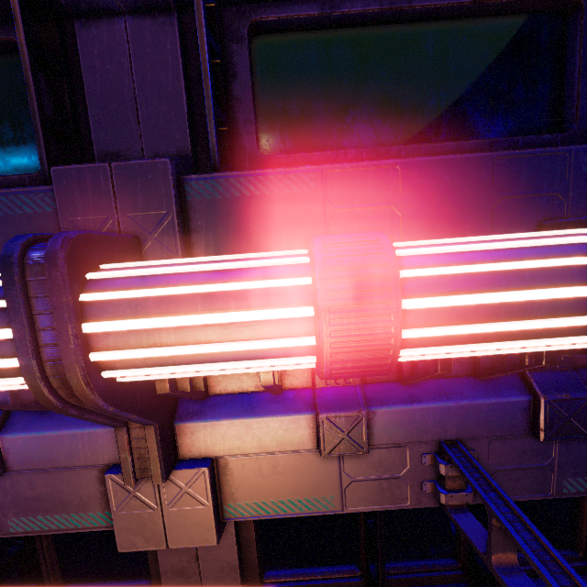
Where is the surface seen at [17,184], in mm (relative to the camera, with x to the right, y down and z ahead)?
(-2601, -1026, 2770)

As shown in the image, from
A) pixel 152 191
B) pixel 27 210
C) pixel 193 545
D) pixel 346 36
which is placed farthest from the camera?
pixel 346 36

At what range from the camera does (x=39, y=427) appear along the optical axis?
254cm

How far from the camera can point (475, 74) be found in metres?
2.83

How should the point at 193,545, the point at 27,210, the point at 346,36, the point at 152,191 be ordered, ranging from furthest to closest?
the point at 346,36
the point at 193,545
the point at 27,210
the point at 152,191

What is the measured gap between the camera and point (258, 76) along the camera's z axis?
2.82 metres

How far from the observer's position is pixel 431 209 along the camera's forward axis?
2301 millimetres

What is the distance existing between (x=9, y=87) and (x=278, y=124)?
260cm

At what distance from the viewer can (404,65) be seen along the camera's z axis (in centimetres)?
281

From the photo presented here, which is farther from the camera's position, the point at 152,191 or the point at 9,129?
the point at 9,129

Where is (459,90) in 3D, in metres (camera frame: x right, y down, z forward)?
(1.61, -1.97, 2.84)

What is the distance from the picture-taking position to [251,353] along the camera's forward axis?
1618 millimetres

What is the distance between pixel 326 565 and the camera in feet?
11.6

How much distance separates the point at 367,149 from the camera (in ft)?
9.00

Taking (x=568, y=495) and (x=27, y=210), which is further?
(x=568, y=495)

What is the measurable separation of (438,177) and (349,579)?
438cm

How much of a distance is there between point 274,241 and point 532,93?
296 centimetres

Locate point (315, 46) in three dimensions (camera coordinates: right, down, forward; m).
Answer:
(0.20, -2.35, 2.79)

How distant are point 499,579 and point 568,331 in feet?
5.37

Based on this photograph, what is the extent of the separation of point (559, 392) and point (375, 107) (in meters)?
3.01

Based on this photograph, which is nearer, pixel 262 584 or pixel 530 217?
pixel 530 217

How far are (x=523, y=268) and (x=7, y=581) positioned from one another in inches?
245

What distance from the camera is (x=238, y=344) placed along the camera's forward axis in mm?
1559
